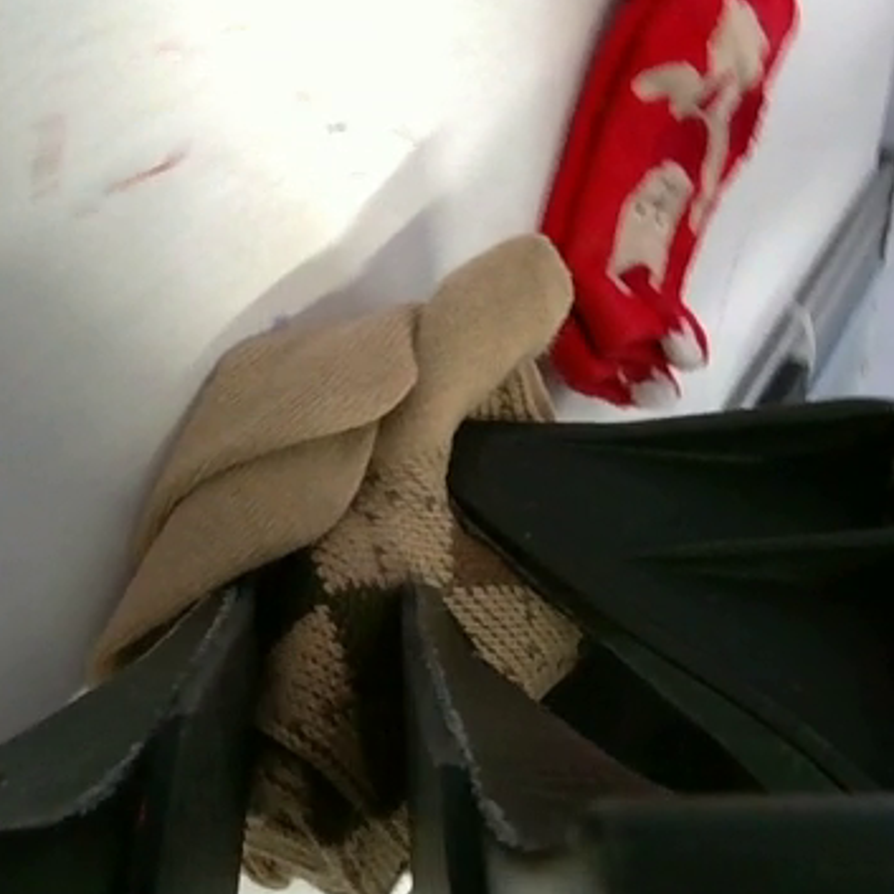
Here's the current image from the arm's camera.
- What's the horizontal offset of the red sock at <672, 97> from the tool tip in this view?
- 7.5 centimetres to the right or so.
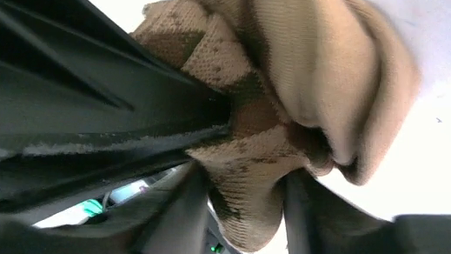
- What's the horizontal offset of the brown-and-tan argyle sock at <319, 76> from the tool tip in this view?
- 2.1 centimetres to the right or so.
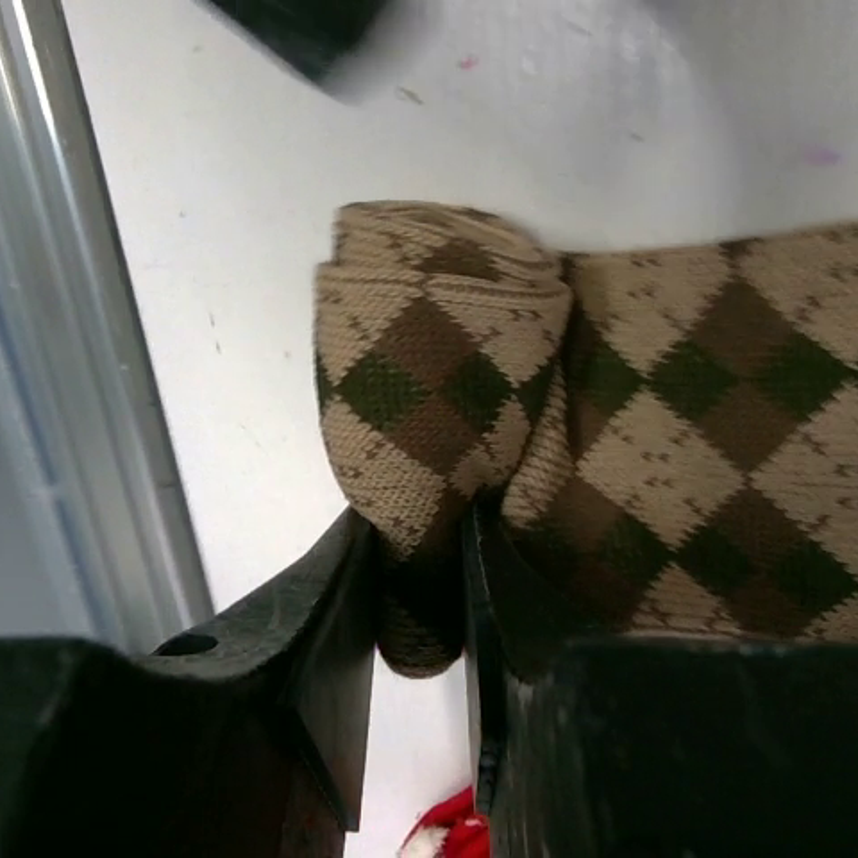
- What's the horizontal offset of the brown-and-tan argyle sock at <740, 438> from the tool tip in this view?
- 5.5 centimetres to the right or so.
